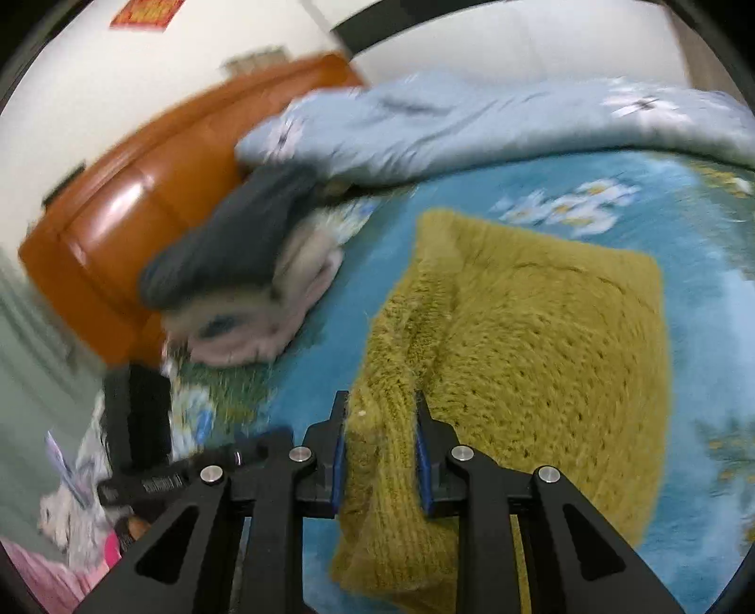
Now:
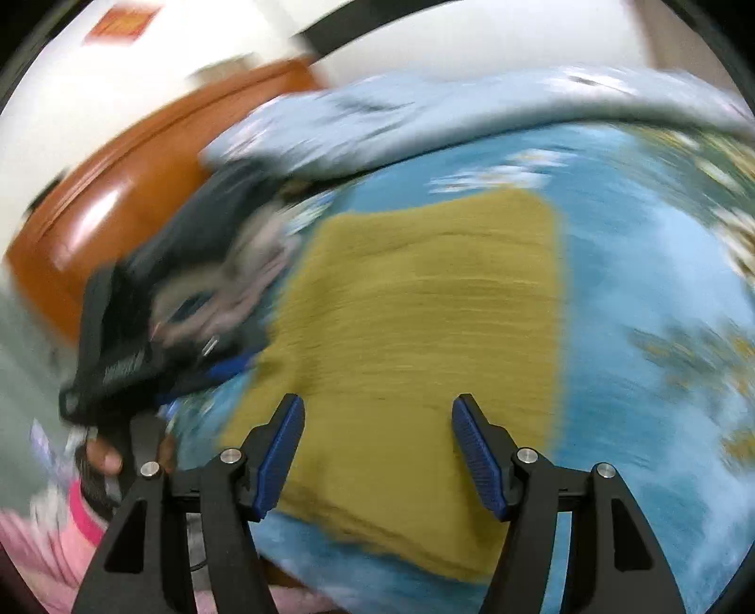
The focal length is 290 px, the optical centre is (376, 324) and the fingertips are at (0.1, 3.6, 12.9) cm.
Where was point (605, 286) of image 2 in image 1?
[679, 367]
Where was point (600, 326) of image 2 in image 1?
[674, 415]
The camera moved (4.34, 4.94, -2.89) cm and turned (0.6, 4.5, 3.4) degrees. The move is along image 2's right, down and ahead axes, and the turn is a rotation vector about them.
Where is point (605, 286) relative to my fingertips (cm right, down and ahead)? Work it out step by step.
In image 1: (679, 367)
Lens distortion: too large to triangulate
Depth by eye ~ 17.1 cm
Right of the camera ~ 17.8 cm
Down from the camera ~ -3.0 cm
Offset = (right, down, depth) - fingertips = (17.8, -3.0, 17.1) - (0.1, 3.6, 12.9) = (17.7, -6.6, 4.2) cm
Between the fingers? no
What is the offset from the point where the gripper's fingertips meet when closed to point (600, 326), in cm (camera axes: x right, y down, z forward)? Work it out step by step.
In image 1: (674, 415)
Lens distortion: too large to triangulate
Depth by eye ~ 15.7 cm
Right of the camera ~ 15.6 cm
Down from the camera ~ 0.1 cm
Offset = (right, down, depth) - fingertips = (15.6, 0.1, 15.7) - (0.1, 3.6, 12.9) = (15.5, -3.5, 2.8) cm
Between the fingers? no
